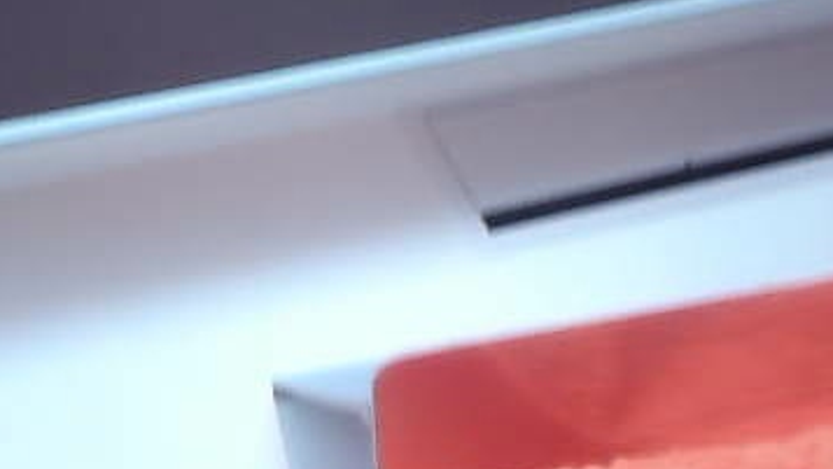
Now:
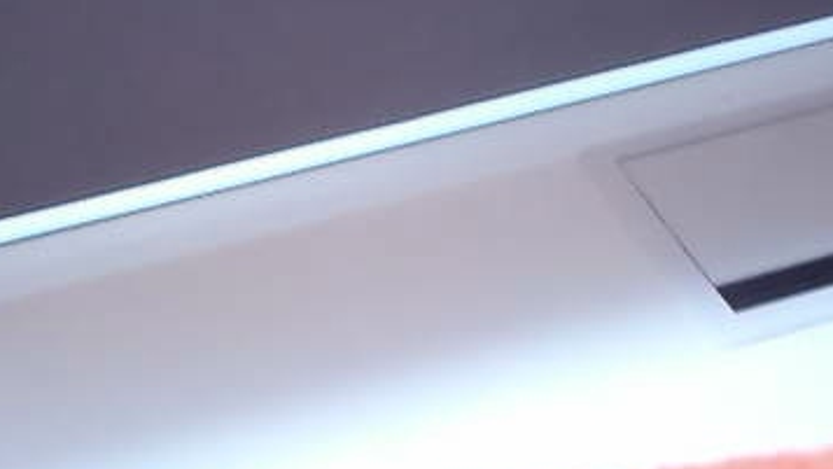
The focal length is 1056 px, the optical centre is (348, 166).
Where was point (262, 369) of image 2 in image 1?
[136, 262]
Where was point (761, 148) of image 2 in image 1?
[535, 110]
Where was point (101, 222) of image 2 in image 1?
[9, 145]
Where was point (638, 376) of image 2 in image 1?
[416, 274]
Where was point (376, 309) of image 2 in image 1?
[228, 220]
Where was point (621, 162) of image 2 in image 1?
[429, 116]
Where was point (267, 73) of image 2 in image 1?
[149, 32]
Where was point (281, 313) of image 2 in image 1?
[153, 221]
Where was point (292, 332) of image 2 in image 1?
[161, 236]
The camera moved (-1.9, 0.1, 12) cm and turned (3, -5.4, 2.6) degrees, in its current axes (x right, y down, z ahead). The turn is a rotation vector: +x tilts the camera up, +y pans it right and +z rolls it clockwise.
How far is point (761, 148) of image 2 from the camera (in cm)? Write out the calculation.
In image 1: (535, 110)
Lens distortion: small
Corrected for the turn = (535, 110) rotated by (-3, 5.4, -2.6) degrees = (638, 154)
Disparity in x = 638 - 761 = -123 px
Pixels from centre = 638 - 348 = 290 px
Depth = (focal length * move right - pixels from centre * move ahead) / disparity = (1056 * (-1.9) - 290 * 12) / (-123) = (-2006.4 - 3480) / (-123) = -5486.4 / (-123) = 44.6 cm
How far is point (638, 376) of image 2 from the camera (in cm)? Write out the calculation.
In image 1: (416, 274)
Lens distortion: small
Corrected for the turn = (416, 274) rotated by (-3, 5.4, -2.6) degrees = (524, 326)
Disparity in x = 524 - 638 = -114 px
Pixels from centre = 524 - 348 = 176 px
Depth = (focal length * move right - pixels from centre * move ahead) / disparity = (1056 * (-1.9) - 176 * 12) / (-114) = (-2006.4 - 2112) / (-114) = -4118.4 / (-114) = 36.1 cm
